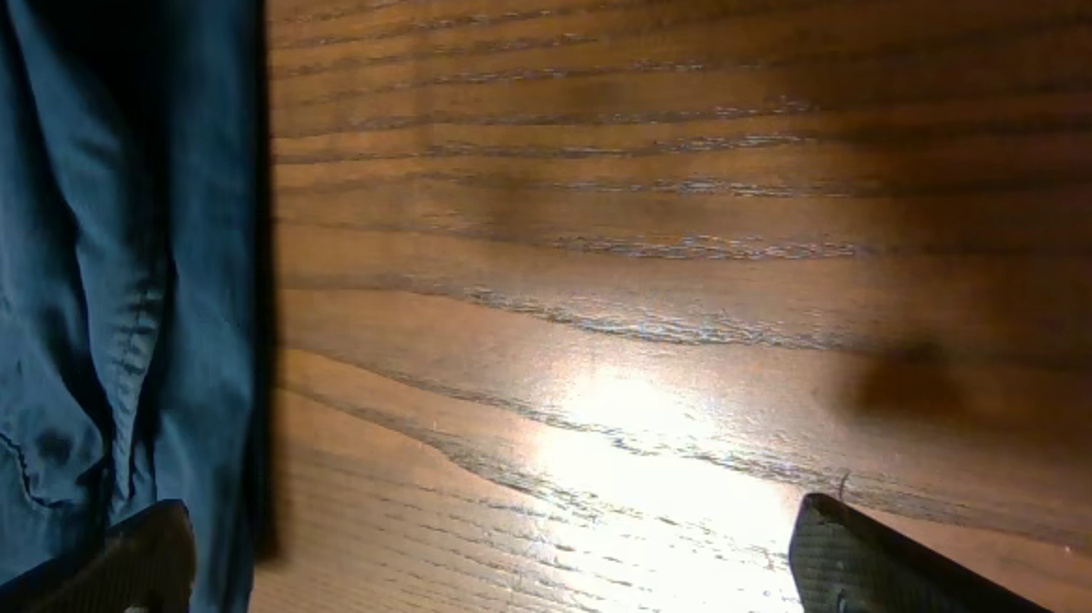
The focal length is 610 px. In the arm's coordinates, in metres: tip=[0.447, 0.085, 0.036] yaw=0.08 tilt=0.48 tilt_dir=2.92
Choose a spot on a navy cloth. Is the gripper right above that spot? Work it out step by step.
Navy cloth: pixel (75, 92)
Going straight down, the gripper lands at: (581, 430)
Error right in the image ≈ -0.143 m
Error up in the image ≈ 0.075 m
Image right, in the arm's axes = (cos(yaw), sin(yaw)) = (cos(0.08), sin(0.08)) = (0.997, 0.080)
Image up, in the arm's axes = (-sin(yaw), cos(yaw)) = (-0.080, 0.997)
Move = error right * image right + error up * image up = -0.143 * (0.997, 0.080) + 0.075 * (-0.080, 0.997) = (-0.149, 0.063) m
Goal = tip + move = (0.447, 0.085) + (-0.149, 0.063) = (0.298, 0.148) m
Length of the move = sqrt((-0.149)^2 + 0.063^2) = 0.162 m
Lined up (within 0.02 m)? 0.162 >= 0.02, so no
